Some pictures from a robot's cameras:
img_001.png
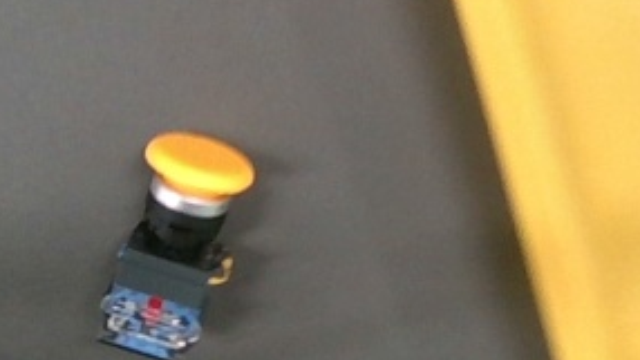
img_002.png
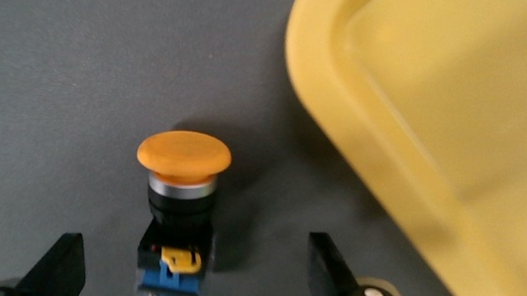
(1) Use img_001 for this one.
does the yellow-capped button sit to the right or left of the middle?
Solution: Left.
